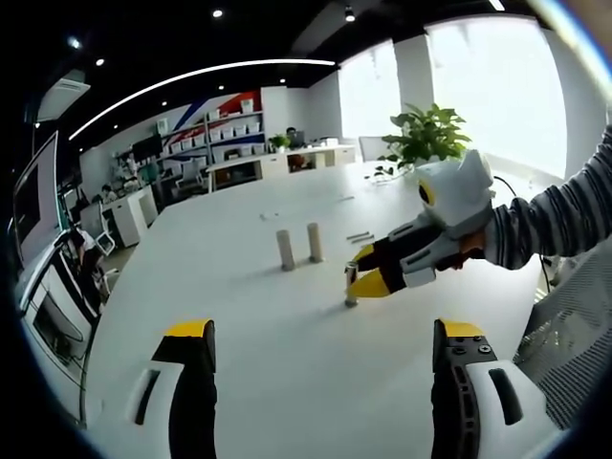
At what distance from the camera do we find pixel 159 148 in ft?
8.343

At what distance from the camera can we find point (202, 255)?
0.388 meters

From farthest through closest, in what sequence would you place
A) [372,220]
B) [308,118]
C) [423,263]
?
[308,118], [372,220], [423,263]

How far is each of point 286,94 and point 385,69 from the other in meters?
3.058

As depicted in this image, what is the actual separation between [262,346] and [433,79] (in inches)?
120.23

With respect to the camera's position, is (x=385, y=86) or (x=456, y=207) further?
(x=385, y=86)

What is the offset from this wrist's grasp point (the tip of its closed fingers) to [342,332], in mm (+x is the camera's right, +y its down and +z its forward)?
(24, 55, 97)

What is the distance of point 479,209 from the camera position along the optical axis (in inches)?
5.57

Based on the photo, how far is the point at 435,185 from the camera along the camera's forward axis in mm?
155

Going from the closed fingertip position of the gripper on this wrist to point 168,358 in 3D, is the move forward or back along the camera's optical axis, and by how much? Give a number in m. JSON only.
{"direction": "back", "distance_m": 0.059}

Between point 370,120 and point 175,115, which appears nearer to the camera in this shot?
point 370,120

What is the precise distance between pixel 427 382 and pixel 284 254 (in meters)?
0.266

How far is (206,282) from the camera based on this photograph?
307 mm

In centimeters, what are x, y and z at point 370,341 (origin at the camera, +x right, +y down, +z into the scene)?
(5.7, 12.0, 19.7)

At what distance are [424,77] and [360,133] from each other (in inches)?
74.36

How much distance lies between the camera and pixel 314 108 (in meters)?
4.826

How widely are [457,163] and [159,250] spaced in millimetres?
640

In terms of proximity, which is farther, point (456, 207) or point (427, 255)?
point (427, 255)

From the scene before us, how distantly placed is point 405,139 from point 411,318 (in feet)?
2.509

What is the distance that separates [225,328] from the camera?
22.2 cm

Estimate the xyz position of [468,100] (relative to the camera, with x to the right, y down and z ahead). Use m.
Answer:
(1.792, -1.596, 1.534)

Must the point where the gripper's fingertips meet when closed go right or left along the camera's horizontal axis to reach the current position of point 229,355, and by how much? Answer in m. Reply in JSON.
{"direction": "left", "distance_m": 0.106}

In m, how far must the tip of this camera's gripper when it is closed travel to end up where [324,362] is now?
0.098

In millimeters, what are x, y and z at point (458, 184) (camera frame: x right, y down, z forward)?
(120, -43, 141)

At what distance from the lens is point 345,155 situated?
10.754 feet

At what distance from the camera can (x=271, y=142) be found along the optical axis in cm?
314.2

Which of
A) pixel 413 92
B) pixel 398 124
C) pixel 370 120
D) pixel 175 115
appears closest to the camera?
pixel 398 124
